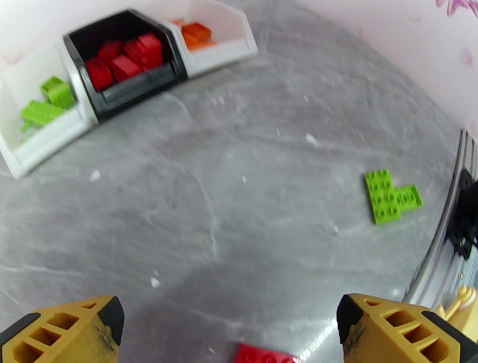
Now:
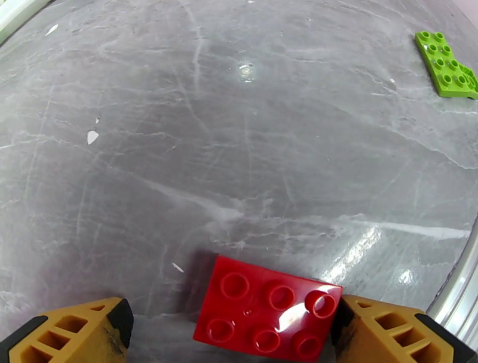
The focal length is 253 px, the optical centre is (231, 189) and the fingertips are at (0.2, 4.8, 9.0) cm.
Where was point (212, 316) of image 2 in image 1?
out of view
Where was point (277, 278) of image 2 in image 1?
[271, 354]
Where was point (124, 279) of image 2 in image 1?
[182, 357]
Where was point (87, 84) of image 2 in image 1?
[142, 244]
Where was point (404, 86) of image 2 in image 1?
[345, 230]
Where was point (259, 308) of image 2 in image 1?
out of view
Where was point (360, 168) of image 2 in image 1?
[306, 294]
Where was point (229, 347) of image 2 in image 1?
out of view
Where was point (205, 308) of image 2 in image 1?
out of view
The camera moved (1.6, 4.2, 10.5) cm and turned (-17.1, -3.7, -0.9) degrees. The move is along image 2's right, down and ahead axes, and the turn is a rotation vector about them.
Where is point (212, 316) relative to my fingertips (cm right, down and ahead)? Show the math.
Match in image 1: out of view, so can't triangulate
Estimated depth ~ 7.8 cm
Right of the camera ~ -0.7 cm
Down from the camera ~ 4.4 cm
From the fingertips = (right, down, depth) - fingertips = (-0.7, 4.4, 7.8) - (0.2, 4.8, 9.0) = (-0.9, -0.4, -1.2) cm
Between the fingers? yes
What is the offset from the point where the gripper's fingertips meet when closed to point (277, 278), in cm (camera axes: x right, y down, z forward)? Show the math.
Match in image 1: (271, 354)
Lens distortion: too large to triangulate
Estimated depth ~ 8.1 cm
Right of the camera ~ 1.6 cm
Down from the camera ~ 3.0 cm
From the fingertips = (right, down, depth) - fingertips = (1.6, 3.0, 8.1) - (0.2, 4.8, 9.0) = (1.4, -1.8, -0.9) cm
Between the fingers? no
